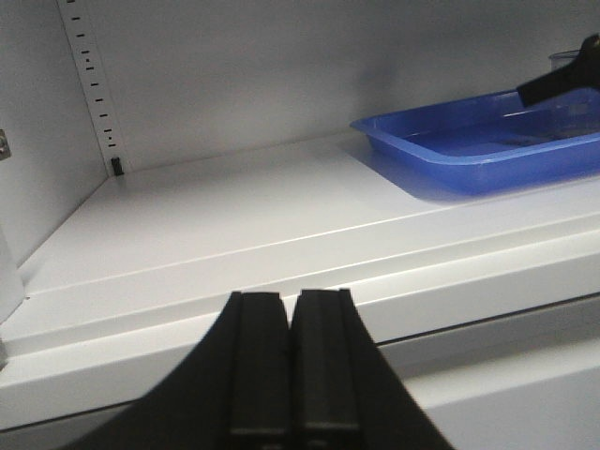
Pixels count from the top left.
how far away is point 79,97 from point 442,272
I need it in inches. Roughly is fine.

19 inches

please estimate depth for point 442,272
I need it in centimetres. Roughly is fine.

25 centimetres

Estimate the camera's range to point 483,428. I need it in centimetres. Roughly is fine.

26 centimetres

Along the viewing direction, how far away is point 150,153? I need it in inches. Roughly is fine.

25 inches

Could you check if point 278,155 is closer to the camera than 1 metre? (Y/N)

Y

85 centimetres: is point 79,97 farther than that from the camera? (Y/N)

N

